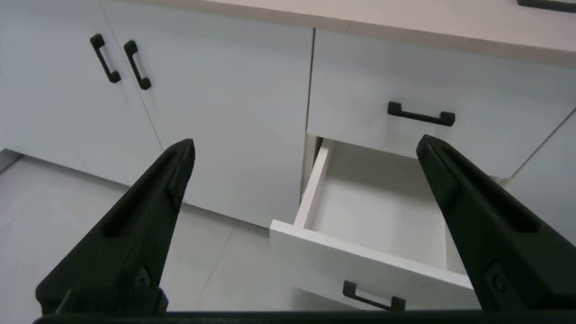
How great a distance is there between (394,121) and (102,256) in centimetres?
51.0

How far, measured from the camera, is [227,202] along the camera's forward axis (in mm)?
875

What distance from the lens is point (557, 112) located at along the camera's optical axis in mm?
423

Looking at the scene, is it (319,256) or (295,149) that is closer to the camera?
(319,256)

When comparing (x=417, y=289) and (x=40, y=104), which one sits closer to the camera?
(x=417, y=289)

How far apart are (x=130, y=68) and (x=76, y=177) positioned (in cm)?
76.1

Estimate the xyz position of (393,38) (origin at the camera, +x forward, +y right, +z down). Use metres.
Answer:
(0.399, 0.147, -0.175)

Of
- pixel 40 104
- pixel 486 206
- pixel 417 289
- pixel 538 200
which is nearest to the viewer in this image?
pixel 486 206

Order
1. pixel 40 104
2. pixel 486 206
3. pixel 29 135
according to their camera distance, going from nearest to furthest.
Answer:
pixel 486 206 < pixel 40 104 < pixel 29 135

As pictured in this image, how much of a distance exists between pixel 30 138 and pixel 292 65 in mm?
994

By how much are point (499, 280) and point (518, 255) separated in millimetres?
12

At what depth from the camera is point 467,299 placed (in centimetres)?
42.4

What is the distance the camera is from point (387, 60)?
0.441 metres

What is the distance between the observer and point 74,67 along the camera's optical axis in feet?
2.182

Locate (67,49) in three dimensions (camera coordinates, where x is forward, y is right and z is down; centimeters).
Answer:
(63.3, -47.2, -25.4)

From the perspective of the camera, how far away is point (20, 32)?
0.644 meters

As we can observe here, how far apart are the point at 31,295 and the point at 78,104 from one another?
607 mm

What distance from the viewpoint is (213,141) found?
698 mm

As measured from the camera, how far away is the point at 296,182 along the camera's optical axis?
70.9 cm

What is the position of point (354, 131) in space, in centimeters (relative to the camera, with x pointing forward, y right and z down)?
(55.5, 12.8, -6.6)

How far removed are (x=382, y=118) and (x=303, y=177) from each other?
24.5 cm

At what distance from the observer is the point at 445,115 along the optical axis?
469 millimetres

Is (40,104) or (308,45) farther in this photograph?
(40,104)
